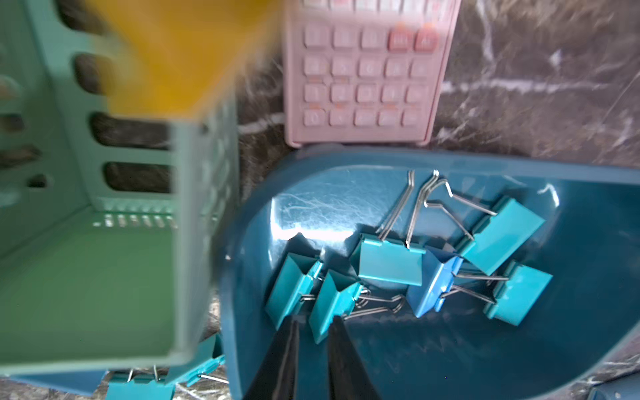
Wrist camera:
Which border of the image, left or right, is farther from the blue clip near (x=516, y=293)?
left
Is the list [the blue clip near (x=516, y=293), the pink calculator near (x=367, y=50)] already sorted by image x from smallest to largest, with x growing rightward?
no
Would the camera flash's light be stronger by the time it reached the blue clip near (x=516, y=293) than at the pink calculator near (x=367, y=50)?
no
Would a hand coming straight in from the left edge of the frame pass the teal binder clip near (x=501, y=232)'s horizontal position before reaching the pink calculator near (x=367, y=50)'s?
no
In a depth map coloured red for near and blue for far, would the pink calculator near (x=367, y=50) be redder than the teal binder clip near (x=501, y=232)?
yes
